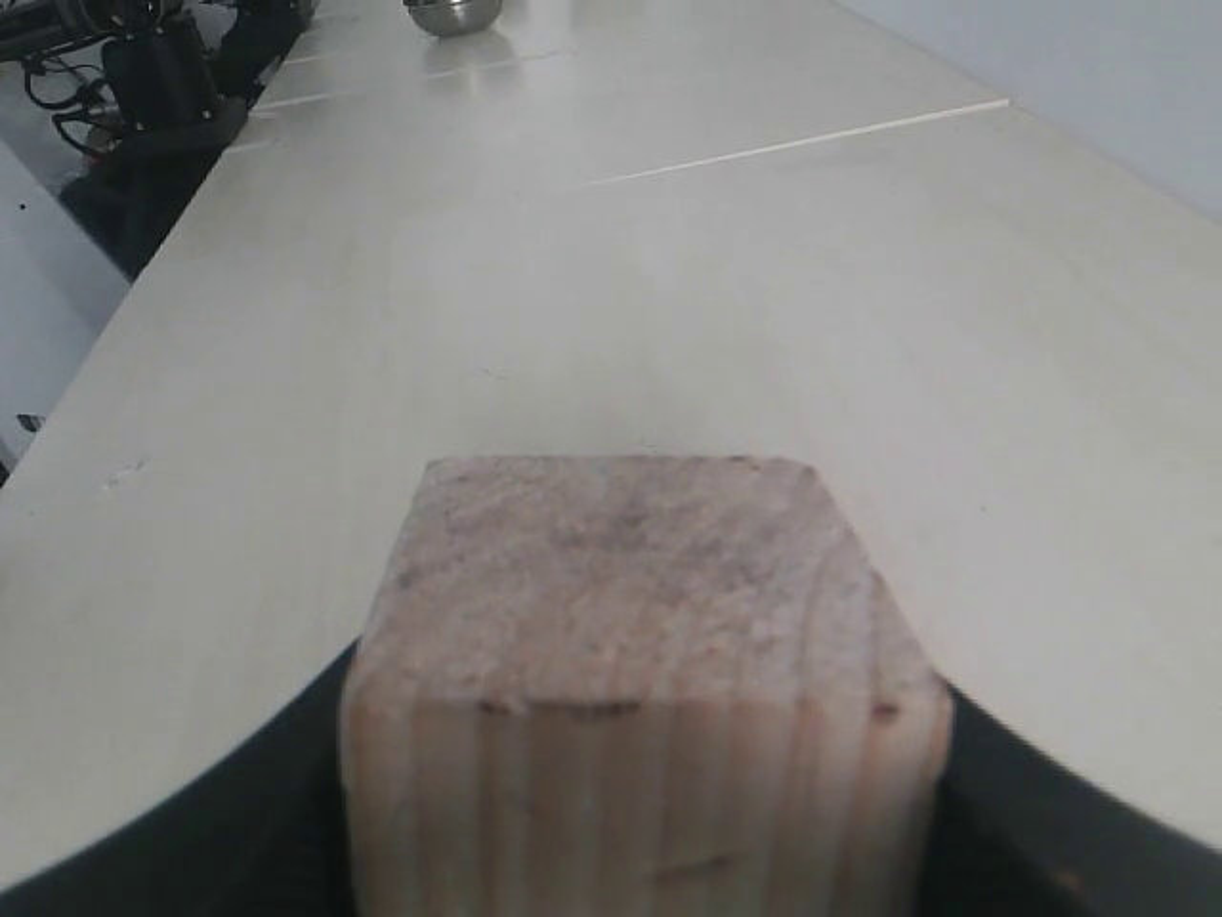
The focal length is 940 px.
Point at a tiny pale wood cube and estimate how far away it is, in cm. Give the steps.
Location: (669, 707)
Opposite edges: (346, 686), (942, 686)
Span in pixels = 942 - 346 = 596 px
Real span ~ 4.7 cm
Distance = focal length * real span / span in pixels = 940 * 4.7 / 596 = 7.4 cm
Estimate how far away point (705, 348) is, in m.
0.53
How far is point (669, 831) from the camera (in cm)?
7.2
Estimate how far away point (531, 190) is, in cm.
76.6
